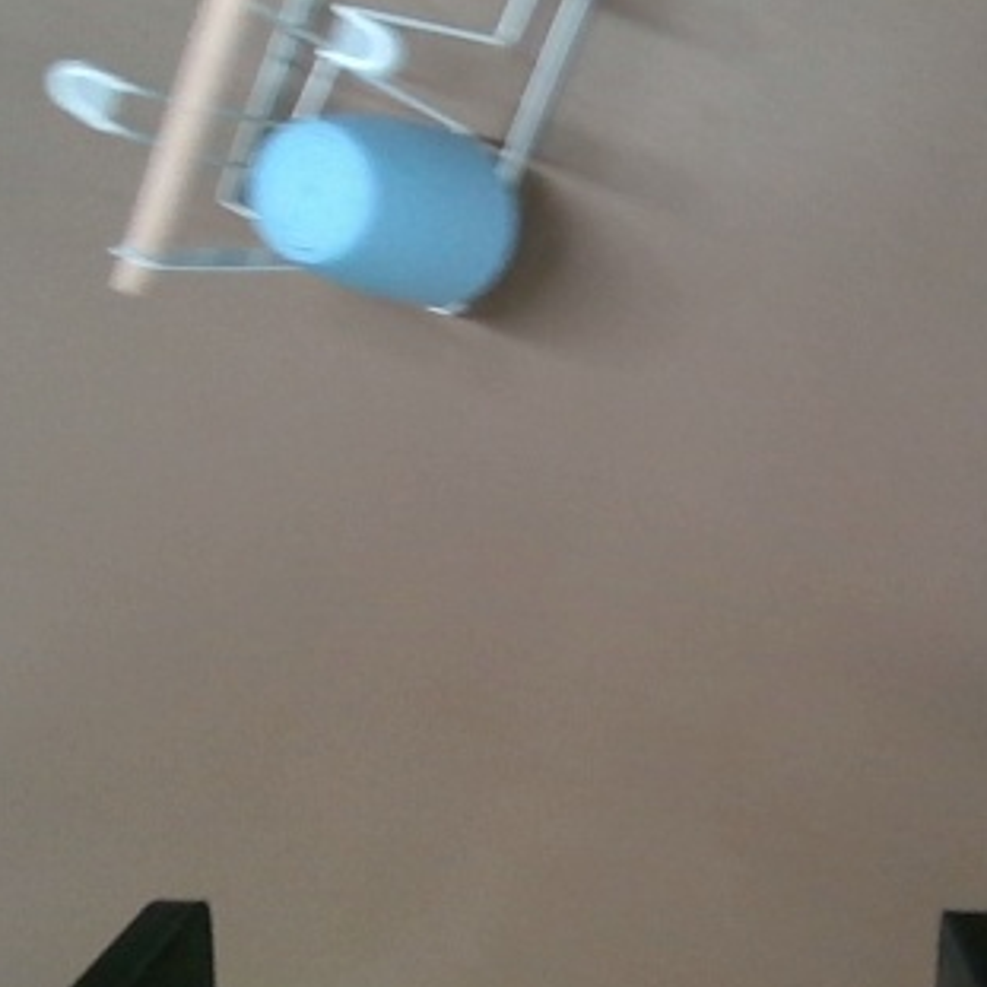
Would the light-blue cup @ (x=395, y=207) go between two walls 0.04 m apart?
no

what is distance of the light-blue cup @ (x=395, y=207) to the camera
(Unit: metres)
0.461 m from the camera.

